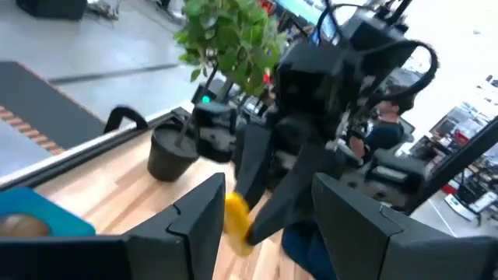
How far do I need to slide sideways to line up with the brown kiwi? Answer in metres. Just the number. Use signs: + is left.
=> 0.306
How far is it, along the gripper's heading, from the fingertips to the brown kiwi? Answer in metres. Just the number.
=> 0.169
